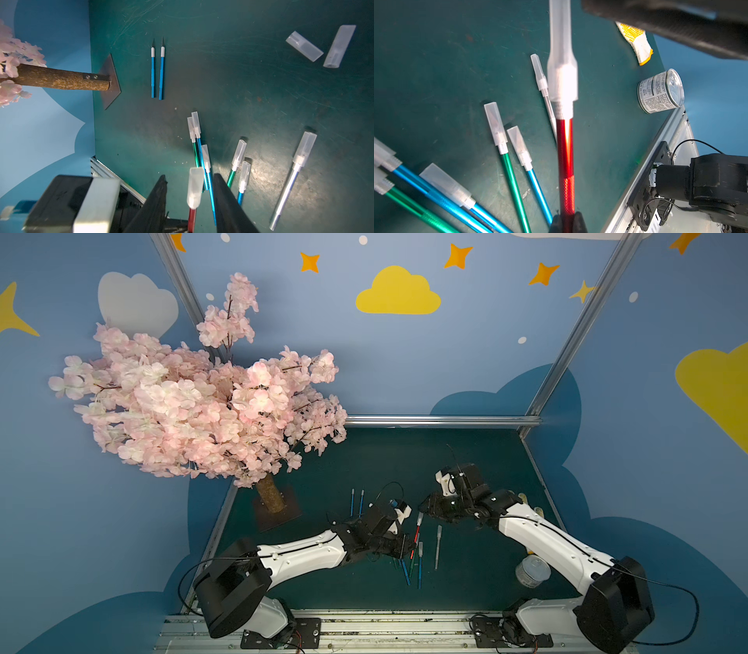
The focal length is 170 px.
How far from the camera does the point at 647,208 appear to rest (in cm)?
29.7

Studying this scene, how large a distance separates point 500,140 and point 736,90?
57.4cm

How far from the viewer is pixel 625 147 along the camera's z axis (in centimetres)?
30.2

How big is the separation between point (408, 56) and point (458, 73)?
0.114 feet

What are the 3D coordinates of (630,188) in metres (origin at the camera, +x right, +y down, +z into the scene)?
(0.126, 0.122, 0.295)

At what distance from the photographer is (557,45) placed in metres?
0.068

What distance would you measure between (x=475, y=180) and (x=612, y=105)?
9.12 inches

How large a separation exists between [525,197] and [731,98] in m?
0.564

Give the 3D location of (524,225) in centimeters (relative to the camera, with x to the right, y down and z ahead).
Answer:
(-3.7, 10.5, 17.2)

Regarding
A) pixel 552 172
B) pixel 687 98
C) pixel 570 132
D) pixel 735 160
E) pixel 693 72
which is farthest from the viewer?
pixel 687 98

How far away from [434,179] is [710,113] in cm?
63.9

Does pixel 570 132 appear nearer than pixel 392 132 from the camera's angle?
Yes

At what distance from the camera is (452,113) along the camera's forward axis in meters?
0.151

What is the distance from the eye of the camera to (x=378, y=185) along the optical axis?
0.381 ft

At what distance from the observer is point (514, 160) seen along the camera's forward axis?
7.05 inches

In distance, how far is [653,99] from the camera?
33.0 centimetres

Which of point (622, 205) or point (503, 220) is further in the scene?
point (622, 205)

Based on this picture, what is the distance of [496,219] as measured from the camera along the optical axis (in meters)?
0.160

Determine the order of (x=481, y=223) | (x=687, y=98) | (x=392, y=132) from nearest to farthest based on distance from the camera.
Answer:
(x=392, y=132) < (x=481, y=223) < (x=687, y=98)

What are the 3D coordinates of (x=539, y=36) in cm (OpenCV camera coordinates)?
(-2.7, -9.6, 21.6)

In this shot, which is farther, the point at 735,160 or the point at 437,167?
the point at 735,160

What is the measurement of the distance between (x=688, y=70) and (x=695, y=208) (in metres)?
0.342

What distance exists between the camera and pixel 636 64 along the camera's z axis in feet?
1.185
